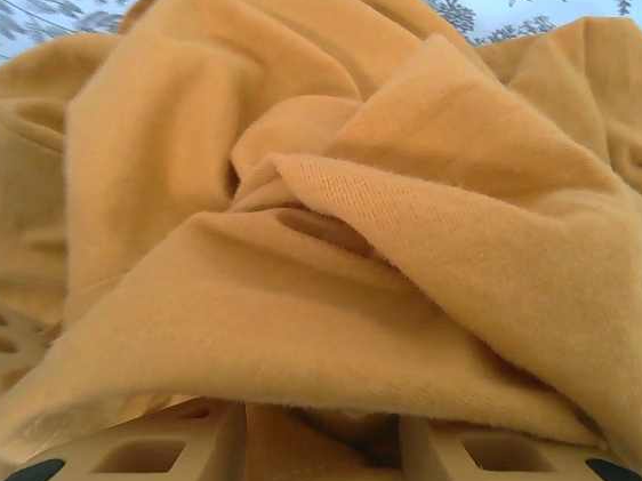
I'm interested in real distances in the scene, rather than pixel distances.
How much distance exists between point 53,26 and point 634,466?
0.914 ft

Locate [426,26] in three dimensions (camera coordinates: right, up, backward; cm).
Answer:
(3.9, 7.9, -16.7)

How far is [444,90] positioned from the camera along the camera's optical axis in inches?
3.34

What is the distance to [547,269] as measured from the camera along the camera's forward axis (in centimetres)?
6.3

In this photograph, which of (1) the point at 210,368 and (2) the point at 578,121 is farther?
(2) the point at 578,121

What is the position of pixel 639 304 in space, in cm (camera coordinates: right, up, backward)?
(4.4, -0.9, -6.1)

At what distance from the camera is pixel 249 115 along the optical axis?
0.458ft

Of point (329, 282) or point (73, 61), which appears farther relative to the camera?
point (73, 61)

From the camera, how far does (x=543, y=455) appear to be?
2.58 inches

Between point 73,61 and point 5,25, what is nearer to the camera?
point 73,61

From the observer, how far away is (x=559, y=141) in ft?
0.253

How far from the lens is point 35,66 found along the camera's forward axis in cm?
19.4

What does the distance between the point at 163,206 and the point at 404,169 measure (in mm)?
71

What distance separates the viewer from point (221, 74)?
5.18 inches

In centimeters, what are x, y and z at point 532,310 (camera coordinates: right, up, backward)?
(3.0, -1.0, -6.3)

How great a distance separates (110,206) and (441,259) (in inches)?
3.62

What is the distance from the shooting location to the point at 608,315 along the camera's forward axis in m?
0.060

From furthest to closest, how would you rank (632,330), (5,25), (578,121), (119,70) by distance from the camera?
(5,25)
(578,121)
(119,70)
(632,330)

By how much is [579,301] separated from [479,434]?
0.089ft

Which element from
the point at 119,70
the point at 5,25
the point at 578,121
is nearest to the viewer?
the point at 119,70

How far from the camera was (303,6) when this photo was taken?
0.148m

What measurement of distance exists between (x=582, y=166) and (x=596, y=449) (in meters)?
0.045

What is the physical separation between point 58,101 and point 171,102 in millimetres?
96
